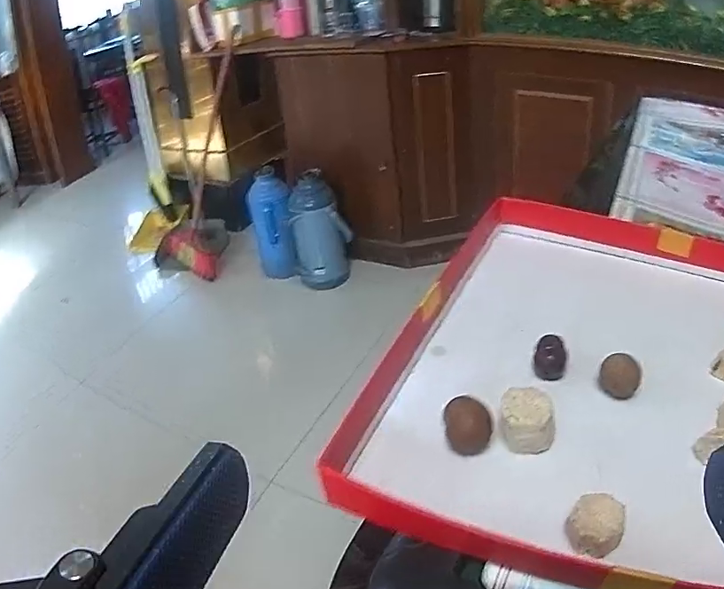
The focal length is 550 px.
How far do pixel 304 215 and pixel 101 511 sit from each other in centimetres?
101.7

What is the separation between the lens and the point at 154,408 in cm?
142.9

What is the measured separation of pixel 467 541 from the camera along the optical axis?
0.636ft

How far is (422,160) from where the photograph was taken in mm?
1623

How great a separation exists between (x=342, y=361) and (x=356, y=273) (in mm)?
423

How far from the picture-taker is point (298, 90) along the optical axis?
1.633 metres

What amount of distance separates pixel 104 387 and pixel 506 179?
4.550 feet

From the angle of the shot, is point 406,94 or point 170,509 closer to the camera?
point 170,509

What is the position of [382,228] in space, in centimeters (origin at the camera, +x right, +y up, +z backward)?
(6.4, 21.2, -175.7)

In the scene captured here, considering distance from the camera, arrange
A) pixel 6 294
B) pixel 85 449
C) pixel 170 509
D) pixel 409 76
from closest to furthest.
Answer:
1. pixel 170 509
2. pixel 85 449
3. pixel 409 76
4. pixel 6 294

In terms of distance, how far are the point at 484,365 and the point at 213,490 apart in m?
0.217

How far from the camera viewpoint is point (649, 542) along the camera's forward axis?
191 millimetres

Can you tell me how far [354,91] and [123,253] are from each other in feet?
4.217

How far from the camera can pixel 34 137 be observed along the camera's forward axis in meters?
3.029

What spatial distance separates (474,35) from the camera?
1.426 m

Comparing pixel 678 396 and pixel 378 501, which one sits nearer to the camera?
pixel 378 501

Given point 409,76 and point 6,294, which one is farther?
point 6,294

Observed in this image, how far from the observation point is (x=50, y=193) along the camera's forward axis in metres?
3.067

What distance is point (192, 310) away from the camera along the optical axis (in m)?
1.793

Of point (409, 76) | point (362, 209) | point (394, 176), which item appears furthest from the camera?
point (362, 209)

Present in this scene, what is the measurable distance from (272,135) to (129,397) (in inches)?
47.83

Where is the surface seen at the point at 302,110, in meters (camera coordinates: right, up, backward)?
(-0.205, 0.578, -1.672)

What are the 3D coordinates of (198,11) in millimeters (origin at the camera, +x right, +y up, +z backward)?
(-623, 978, -1699)
